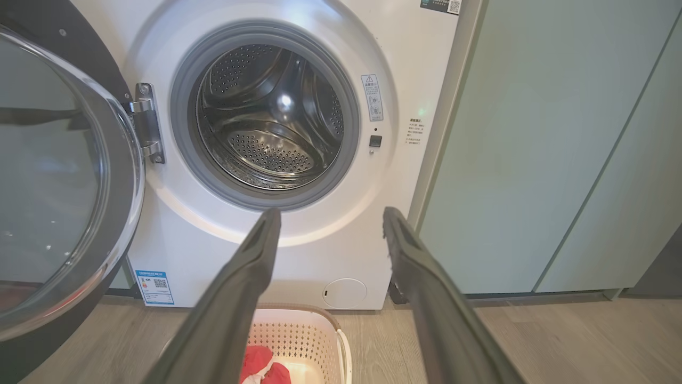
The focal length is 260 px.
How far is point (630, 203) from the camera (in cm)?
64.1
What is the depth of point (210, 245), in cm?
55.8
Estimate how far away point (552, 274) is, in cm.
72.4
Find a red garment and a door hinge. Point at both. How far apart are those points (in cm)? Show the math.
Red garment: pixel (280, 371), depth ≈ 51.8 cm
Door hinge: pixel (140, 108), depth ≈ 42.4 cm
Difference in the image plane ≈ 54.1 cm
Depth difference = 51.8 - 42.4 = 9.4 cm
Straight-line distance = sqrt(difference in the image plane^2 + depth difference^2) = sqrt(54.1^2 + 9.4^2) = 54.9 cm
